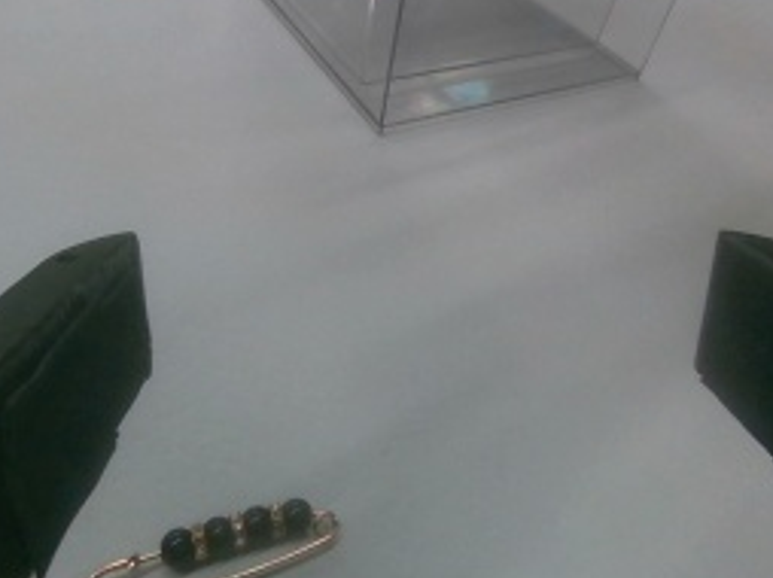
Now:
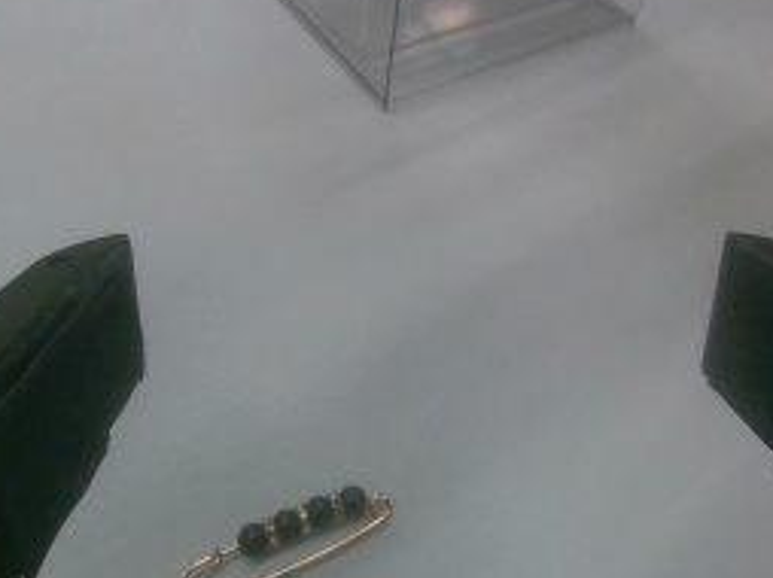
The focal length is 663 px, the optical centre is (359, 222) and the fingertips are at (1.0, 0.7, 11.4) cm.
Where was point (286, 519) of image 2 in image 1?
[218, 528]
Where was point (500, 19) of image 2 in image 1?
[504, 61]
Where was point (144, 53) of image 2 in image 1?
[146, 63]
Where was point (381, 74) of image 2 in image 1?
[379, 100]
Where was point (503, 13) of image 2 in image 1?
[507, 56]
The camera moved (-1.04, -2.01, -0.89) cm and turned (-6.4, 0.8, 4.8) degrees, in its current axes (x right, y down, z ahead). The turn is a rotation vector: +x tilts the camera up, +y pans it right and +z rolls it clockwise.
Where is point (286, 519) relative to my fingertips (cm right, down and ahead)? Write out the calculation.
In image 1: (218, 528)
Lens distortion: small
Corrected for the turn = (218, 528) rotated by (6.4, -0.8, -4.8) degrees = (237, 453)
Shift in y = 453 − 519 = -66 px
Pixels from centre = 453 − 222 = 231 px
Depth = (focal length × move down − pixels from centre × move ahead) / shift = (663 × (-2.01) − 231 × (-0.89)) / (-66) = (-1332.63 − (-205.59)) / (-66) = -1127.04 / (-66) = 17.1 cm
Right of the camera = (x − centre x) × depth / focal length = (286 − 359) × 17.1 / 663 = -1.9 cm
Down from the camera = (y − centre y) × depth / focal length = (519 − 222) × 17.1 / 663 = 7.7 cm
From the fingertips = (right, down, depth) − fingertips = (-1.9, 7.7, 17.1) − (1.0, 0.7, 11.4) = (-2.9, 7.0, 5.7) cm
Between the fingers? no
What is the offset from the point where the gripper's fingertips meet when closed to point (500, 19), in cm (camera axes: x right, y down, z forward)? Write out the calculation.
In image 1: (504, 61)
Lens distortion: small
Corrected for the turn = (504, 61) rotated by (6.4, -0.8, -4.8) degrees = (482, -31)
Shift in y = -31 − 19 = -50 px
Pixels from centre = -31 − 222 = -253 px
Depth = (focal length × move down − pixels from centre × move ahead) / shift = (663 × (-2.01) − (-253) × (-0.89)) / (-50) = (-1332.63 − 225.17) / (-50) = -1557.8 / (-50) = 31.2 cm
Right of the camera = (x − centre x) × depth / focal length = (500 − 359) × 31.2 / 663 = 6.6 cm
Down from the camera = (y − centre y) × depth / focal length = (19 − 222) × 31.2 / 663 = -9.6 cm
From the fingertips = (right, down, depth) − fingertips = (6.6, -9.6, 31.2) − (1.0, 0.7, 11.4) = (5.6, -10.3, 19.8) cm
Between the fingers? no
